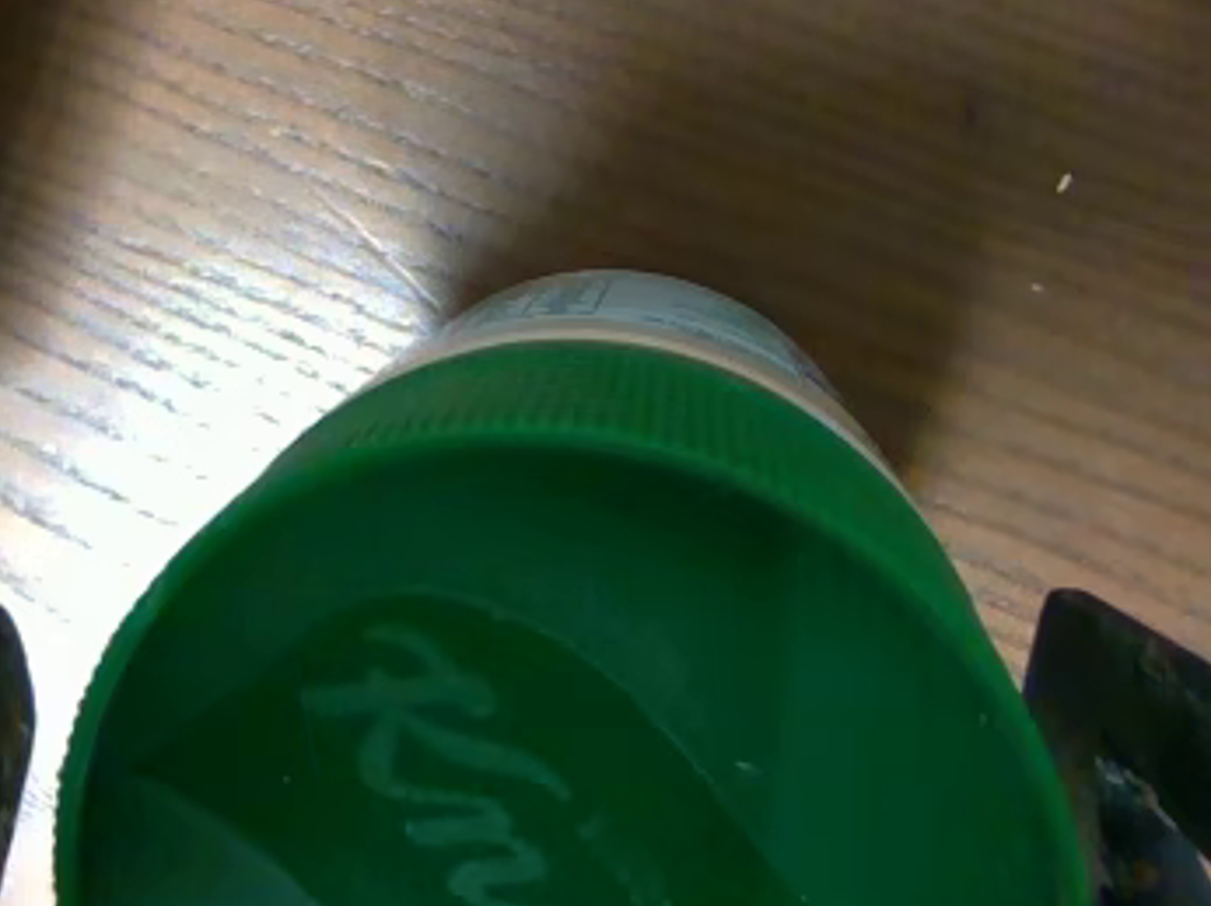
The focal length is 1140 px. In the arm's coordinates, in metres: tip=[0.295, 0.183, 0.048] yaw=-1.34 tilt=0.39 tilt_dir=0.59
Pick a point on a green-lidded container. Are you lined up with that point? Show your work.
Green-lidded container: at (554, 673)
Where the gripper would land: (505, 705)
Error right in the picture: about 0.007 m
Error up in the picture: about 0.013 m
Picture right, in the arm's axes = (cos(yaw), sin(yaw)) = (cos(-1.34), sin(-1.34)) = (0.229, -0.973)
Picture up, in the arm's axes = (-sin(yaw), cos(yaw)) = (0.973, 0.229)
Move = error right * picture right + error up * picture up = 0.007 * (0.229, -0.973) + 0.013 * (0.973, 0.229) = (0.014, -0.004) m
Target = tip + move = (0.295, 0.183) + (0.014, -0.004) = (0.309, 0.179) m
Length of the move = sqrt(0.014^2 + (-0.004)^2) = 0.015 m
Lined up (within 0.02 m)? 0.015 < 0.02, so yes
